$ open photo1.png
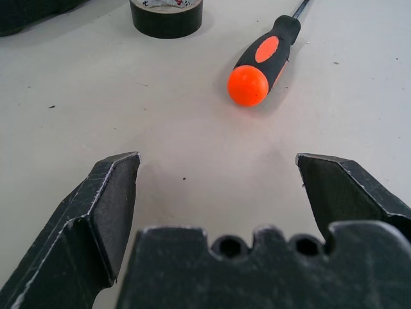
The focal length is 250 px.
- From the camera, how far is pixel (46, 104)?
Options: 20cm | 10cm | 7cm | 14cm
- 14cm
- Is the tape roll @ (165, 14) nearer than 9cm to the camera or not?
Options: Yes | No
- No
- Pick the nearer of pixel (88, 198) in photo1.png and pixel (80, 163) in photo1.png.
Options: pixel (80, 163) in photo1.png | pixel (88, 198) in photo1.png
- pixel (88, 198) in photo1.png
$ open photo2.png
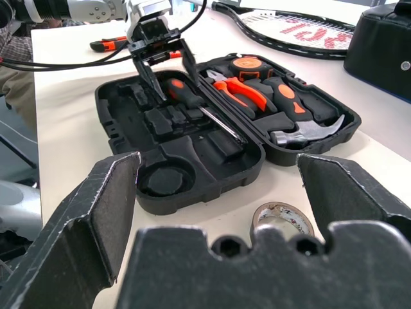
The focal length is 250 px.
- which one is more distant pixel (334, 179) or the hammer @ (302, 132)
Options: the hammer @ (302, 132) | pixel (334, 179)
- the hammer @ (302, 132)
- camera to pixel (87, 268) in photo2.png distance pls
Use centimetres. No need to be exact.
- 6cm
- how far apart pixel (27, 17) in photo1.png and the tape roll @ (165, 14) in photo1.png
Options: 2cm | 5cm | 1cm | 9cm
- 9cm
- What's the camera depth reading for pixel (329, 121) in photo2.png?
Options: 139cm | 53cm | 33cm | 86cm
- 33cm
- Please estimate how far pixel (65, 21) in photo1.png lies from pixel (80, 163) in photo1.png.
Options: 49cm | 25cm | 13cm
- 13cm
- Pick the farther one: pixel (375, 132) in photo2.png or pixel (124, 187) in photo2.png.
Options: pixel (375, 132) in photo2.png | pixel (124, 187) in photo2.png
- pixel (375, 132) in photo2.png
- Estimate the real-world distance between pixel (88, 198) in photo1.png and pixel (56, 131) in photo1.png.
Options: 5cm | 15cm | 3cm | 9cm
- 9cm
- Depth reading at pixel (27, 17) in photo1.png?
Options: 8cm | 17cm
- 17cm
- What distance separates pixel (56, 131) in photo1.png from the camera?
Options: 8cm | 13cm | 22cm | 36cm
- 13cm
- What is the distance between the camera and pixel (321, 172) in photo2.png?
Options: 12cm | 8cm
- 8cm
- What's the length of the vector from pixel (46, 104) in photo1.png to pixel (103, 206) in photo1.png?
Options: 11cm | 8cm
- 11cm
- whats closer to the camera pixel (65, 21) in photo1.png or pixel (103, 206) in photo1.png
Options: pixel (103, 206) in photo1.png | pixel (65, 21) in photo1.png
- pixel (103, 206) in photo1.png
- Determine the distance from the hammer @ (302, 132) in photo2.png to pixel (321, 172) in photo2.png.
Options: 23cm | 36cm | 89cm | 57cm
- 23cm
